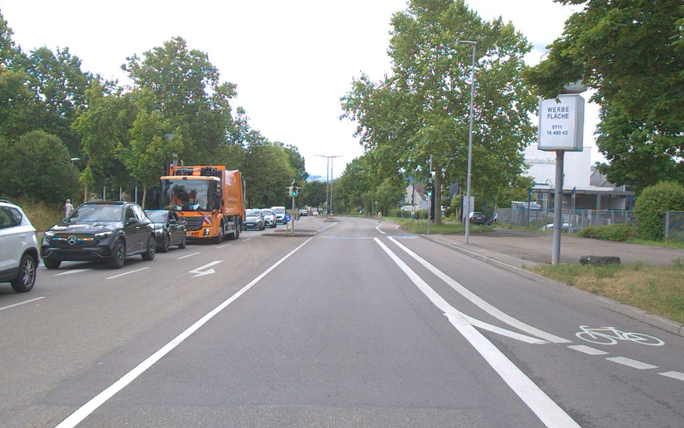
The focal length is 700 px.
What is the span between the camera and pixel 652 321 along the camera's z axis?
374 inches

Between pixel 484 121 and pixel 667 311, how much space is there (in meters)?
41.8

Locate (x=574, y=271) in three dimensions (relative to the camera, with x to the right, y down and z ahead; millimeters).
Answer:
(4985, 1180, 15014)

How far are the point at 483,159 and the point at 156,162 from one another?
22714 mm

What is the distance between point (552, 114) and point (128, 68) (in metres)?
58.4

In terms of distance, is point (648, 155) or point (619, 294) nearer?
point (619, 294)

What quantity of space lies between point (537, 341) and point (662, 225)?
2983 centimetres

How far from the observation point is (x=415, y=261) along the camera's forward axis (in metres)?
20.5

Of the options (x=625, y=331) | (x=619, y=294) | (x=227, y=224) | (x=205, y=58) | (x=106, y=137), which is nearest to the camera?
(x=625, y=331)

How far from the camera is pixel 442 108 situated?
5158cm

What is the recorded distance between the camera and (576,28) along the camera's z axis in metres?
12.1

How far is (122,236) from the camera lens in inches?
717

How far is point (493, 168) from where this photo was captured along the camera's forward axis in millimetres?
49514

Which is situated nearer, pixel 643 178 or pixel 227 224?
pixel 227 224

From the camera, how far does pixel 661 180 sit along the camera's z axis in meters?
36.0

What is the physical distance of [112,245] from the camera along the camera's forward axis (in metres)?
17.3

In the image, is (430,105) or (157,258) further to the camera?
(430,105)

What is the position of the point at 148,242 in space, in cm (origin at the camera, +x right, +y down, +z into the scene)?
(-561, 80, 2028)

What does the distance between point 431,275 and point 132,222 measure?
8345 mm

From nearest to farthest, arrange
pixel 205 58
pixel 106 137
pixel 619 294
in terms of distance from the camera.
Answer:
pixel 619 294
pixel 106 137
pixel 205 58

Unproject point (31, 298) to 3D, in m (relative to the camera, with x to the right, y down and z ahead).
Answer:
(-5.16, 1.34, 11.67)

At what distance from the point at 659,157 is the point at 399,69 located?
65.9 feet

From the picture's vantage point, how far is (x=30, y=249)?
42.8 ft
